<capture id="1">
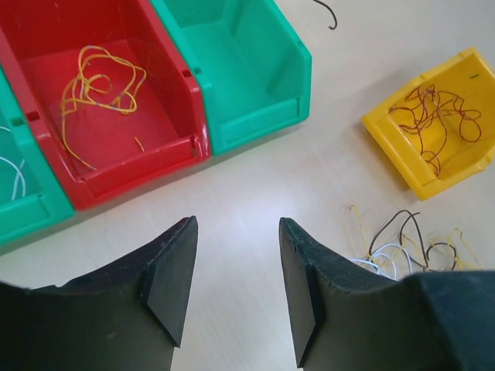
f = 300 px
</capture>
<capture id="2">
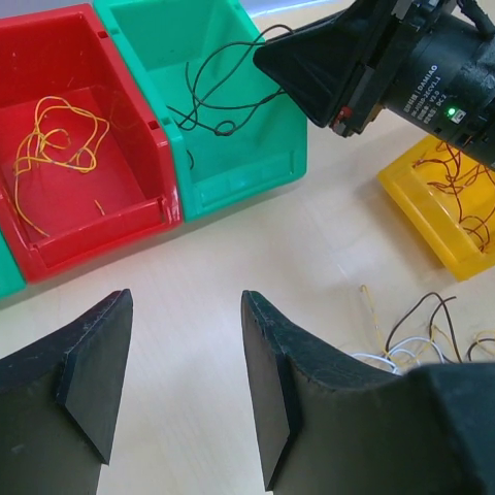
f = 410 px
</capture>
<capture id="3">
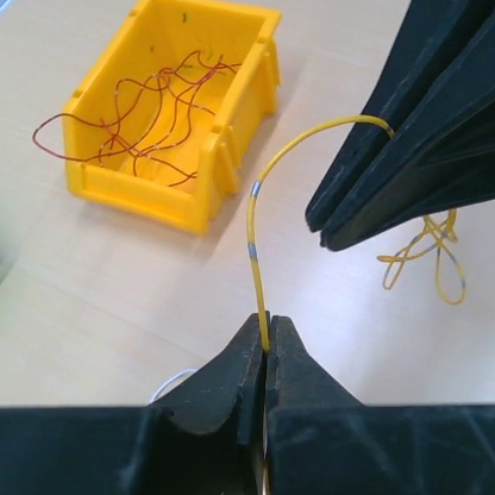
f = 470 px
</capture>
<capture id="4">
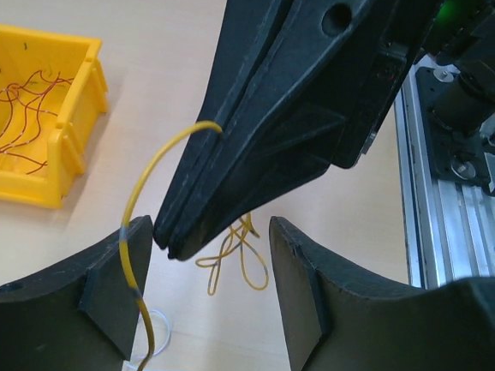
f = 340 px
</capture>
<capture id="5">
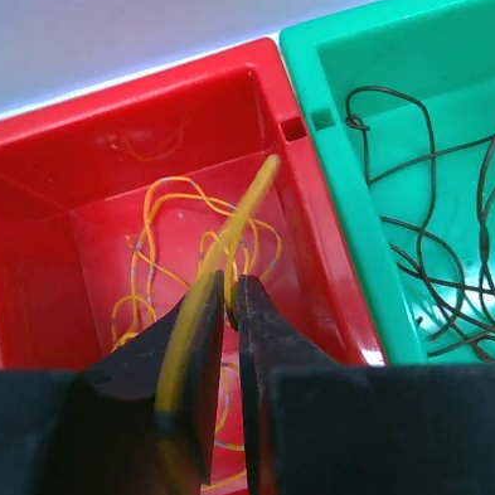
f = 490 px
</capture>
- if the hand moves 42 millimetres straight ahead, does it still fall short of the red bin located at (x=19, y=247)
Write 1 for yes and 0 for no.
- 0
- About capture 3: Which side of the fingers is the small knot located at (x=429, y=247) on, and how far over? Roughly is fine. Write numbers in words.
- right one hundred fourteen millimetres
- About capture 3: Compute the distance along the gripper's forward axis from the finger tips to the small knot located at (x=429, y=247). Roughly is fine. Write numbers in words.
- one hundred fifty-seven millimetres
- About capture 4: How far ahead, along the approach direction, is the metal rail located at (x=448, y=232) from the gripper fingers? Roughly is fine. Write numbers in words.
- one hundred nine millimetres
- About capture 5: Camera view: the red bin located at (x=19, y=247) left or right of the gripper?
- left
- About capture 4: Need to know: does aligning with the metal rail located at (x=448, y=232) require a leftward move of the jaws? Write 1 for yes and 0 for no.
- 0
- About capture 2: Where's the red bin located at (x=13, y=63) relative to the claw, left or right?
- left
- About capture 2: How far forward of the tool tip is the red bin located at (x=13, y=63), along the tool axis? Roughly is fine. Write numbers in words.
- two hundred twenty-nine millimetres
